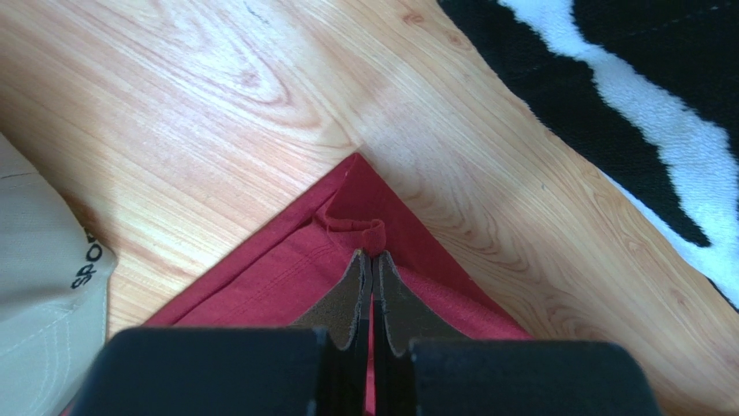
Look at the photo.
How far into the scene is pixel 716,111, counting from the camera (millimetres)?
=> Pixel 716,111 sits about 116 millimetres away.
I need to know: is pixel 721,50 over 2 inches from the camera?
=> Yes.
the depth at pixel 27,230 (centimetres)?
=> About 15.2 centimetres from the camera.
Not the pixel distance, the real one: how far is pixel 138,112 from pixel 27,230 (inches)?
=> Around 2.6 inches.
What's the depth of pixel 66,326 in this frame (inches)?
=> Pixel 66,326 sits about 8.5 inches away.
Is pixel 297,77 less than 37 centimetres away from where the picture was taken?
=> Yes.
